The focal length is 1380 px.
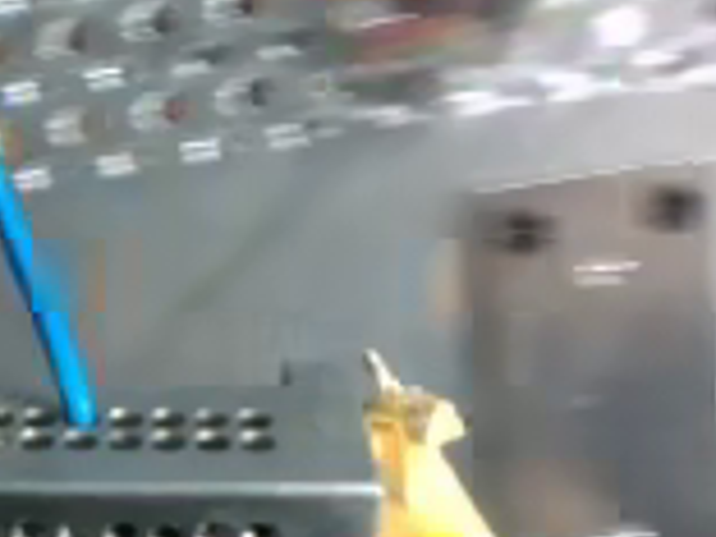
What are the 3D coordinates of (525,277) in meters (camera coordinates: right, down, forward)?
(0.039, 0.002, 0.336)

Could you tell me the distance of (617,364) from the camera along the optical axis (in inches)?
13.19

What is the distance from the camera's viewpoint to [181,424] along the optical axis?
119mm

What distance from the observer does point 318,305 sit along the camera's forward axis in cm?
34.2

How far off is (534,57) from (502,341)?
0.216ft

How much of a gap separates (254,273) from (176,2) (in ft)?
0.224

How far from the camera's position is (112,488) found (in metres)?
0.108

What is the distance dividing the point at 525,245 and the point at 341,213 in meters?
0.043

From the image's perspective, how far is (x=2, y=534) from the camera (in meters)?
0.109

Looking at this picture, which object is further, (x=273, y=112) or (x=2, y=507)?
(x=273, y=112)

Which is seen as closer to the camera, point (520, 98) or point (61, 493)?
point (61, 493)

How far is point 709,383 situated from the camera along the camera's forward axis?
1.096 feet

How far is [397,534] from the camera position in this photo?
11.5 cm

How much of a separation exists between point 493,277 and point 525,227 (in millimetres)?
14

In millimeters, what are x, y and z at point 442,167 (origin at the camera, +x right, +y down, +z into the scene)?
(19, -24, 337)

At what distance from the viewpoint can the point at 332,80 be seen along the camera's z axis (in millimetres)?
337

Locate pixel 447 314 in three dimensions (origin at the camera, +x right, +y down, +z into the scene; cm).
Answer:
(2.1, 1.1, 33.9)

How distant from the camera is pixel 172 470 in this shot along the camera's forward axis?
11.1 cm

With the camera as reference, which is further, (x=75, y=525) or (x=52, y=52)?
(x=52, y=52)

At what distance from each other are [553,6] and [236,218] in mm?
87

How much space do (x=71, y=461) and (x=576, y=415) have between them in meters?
0.238
